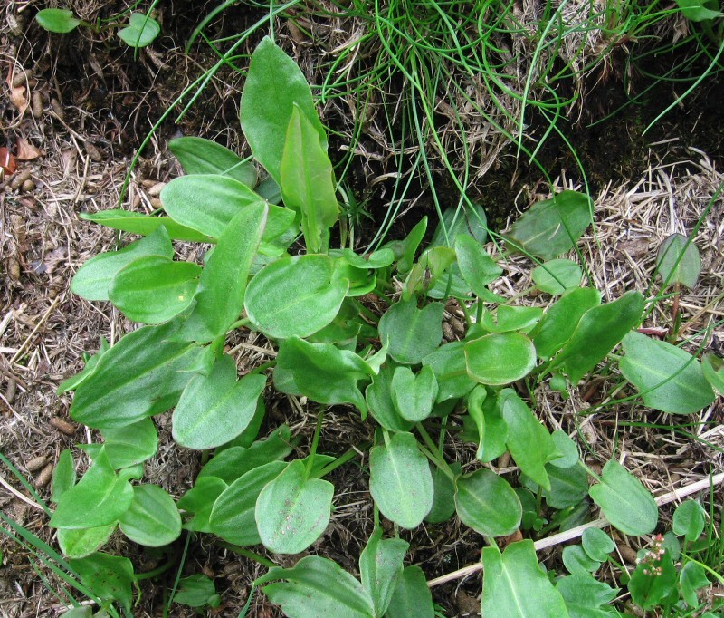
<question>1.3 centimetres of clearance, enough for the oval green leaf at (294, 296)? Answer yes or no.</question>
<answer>No.</answer>
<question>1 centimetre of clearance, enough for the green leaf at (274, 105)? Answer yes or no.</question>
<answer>No.</answer>
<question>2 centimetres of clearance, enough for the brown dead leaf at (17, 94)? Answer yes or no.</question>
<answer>Yes.</answer>
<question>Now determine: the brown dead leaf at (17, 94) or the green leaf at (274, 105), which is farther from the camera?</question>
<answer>The brown dead leaf.</answer>
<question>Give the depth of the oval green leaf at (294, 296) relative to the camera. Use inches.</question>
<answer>14.9 inches.</answer>
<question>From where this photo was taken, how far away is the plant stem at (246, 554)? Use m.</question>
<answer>0.420 metres.</answer>
